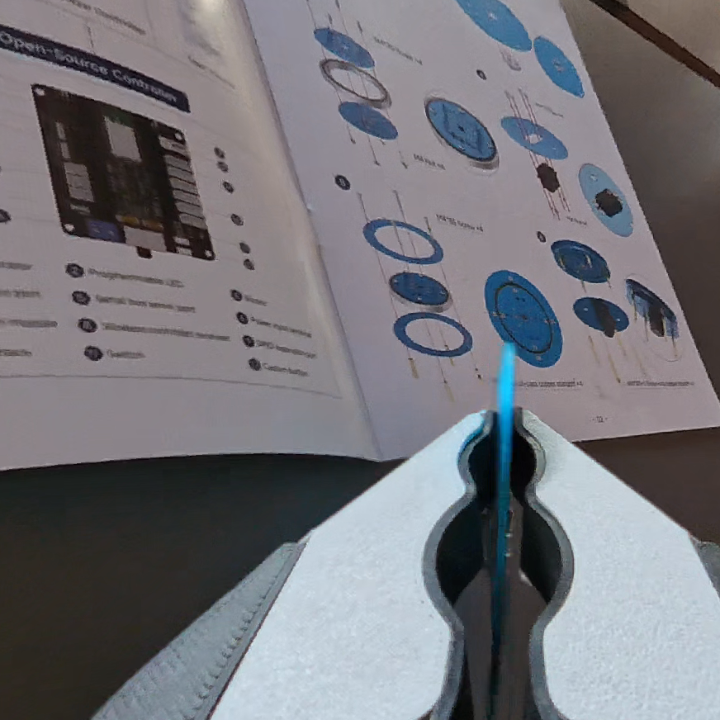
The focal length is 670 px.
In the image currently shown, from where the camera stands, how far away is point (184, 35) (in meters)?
0.202

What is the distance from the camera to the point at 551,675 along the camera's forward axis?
67 millimetres

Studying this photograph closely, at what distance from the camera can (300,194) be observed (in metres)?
0.210

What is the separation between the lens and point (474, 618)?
171mm

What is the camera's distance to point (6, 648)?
0.123 metres

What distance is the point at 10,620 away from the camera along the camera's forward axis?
0.411 feet

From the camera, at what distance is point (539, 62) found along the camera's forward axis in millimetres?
351
